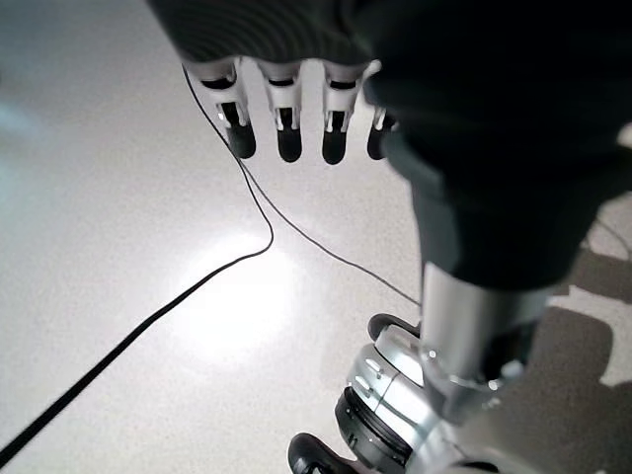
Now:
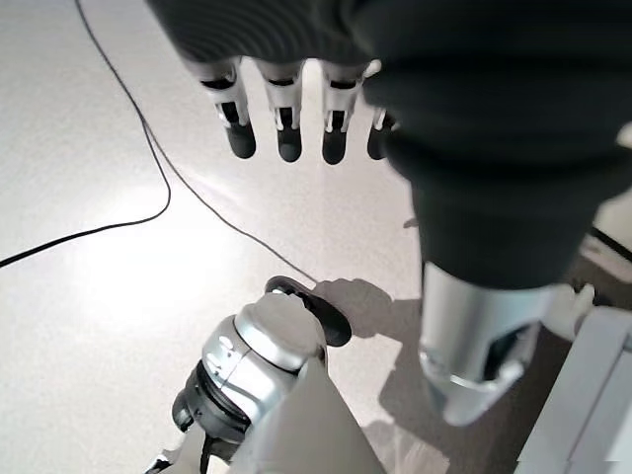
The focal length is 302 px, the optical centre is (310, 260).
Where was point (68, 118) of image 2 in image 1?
[186, 180]
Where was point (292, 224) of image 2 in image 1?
[394, 256]
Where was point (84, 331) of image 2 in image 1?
[203, 372]
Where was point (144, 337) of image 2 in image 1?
[257, 378]
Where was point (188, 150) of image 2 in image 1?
[287, 196]
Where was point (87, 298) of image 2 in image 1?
[205, 340]
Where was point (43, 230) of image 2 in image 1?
[168, 279]
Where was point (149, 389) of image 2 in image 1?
[264, 434]
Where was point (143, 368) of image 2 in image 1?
[257, 411]
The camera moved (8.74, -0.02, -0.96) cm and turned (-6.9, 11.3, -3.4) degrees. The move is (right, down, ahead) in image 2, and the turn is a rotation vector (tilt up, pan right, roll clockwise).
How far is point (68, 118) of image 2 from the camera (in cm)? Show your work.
Match in image 1: (186, 180)
Lens distortion: too large to triangulate
Depth by eye ≈ 66.1 cm
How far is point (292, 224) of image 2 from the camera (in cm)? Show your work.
Match in image 1: (394, 256)
Lens distortion: small
Corrected for the turn = (394, 256) rotated by (6.9, -11.3, 3.4) degrees = (334, 223)
Parallax in x = 334 - 292 = 42 px
Pixels from centre = 334 - 310 = 24 px
Depth = (focal length · move right - pixels from centre · move ahead) / parallax = (302 · 8.74 - 24 · (-0.96)) / 42 = (2639.48 - (-23.04)) / 42 = 2662.52 / 42 = 63.4 cm
